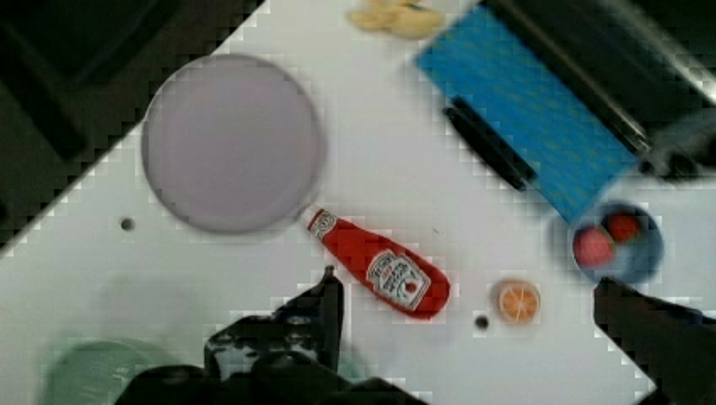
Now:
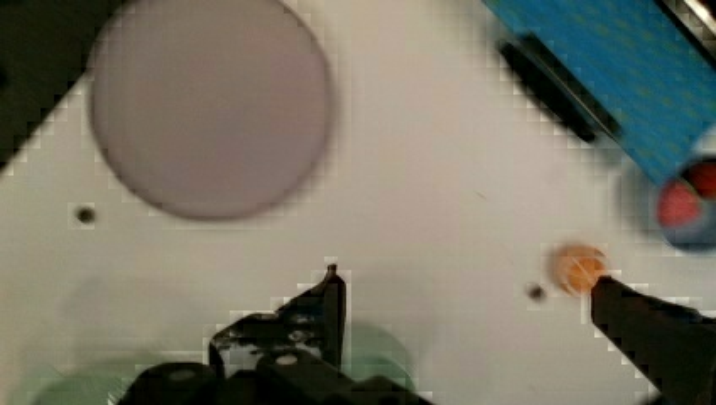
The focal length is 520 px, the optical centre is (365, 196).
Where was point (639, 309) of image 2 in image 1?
on the gripper
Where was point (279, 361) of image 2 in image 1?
on the gripper
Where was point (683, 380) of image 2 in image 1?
on the gripper
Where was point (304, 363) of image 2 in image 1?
on the gripper
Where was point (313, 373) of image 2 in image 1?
on the gripper
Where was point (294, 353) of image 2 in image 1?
on the gripper
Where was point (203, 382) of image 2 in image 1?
on the gripper
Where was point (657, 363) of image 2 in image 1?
on the gripper
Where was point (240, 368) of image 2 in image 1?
on the gripper
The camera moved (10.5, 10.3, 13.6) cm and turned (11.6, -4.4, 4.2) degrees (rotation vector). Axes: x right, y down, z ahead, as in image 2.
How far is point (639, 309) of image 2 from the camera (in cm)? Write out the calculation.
Match in image 1: it moves with the camera, so can't triangulate
Depth by eye ≈ 14.4 cm
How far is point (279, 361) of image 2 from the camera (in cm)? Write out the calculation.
Match in image 1: it moves with the camera, so can't triangulate
Depth by eye ≈ 10.2 cm
